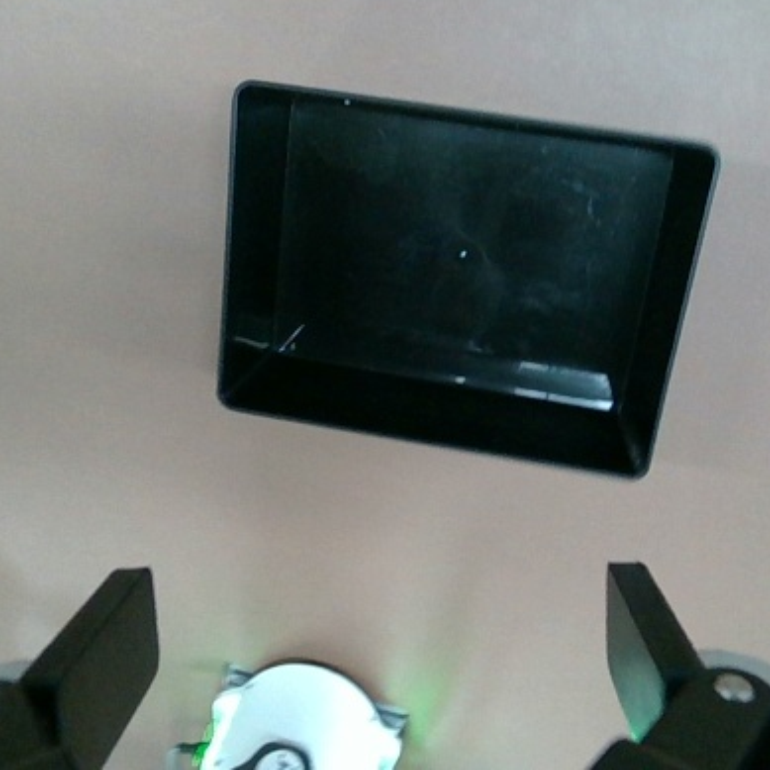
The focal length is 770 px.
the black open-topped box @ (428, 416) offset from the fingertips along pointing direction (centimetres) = 43.4
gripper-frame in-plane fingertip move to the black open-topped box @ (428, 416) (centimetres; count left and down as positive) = (-1.2, 8.5)
